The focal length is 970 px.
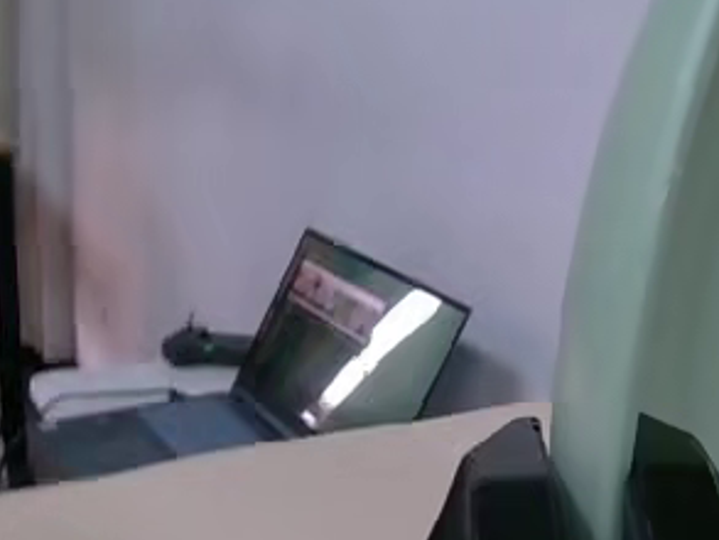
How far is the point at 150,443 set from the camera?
1.00 meters

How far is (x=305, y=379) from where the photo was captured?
1031 millimetres

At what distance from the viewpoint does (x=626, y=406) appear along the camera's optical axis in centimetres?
7.2

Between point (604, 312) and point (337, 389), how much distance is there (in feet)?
3.04

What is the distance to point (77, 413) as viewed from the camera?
104.7cm

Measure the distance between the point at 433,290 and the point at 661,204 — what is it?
0.88 metres

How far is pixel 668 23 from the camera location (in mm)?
78

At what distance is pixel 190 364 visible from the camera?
1.18 meters

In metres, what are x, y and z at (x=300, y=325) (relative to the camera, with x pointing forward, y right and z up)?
(1.069, -0.061, -0.061)

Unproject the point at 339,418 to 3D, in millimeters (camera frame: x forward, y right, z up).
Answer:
(972, -18, -149)

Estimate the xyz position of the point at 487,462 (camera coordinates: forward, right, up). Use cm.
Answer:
(7.4, 1.0, -1.5)

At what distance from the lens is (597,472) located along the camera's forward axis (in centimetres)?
7.1

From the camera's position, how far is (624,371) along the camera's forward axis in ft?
0.24

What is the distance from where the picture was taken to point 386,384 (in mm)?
945
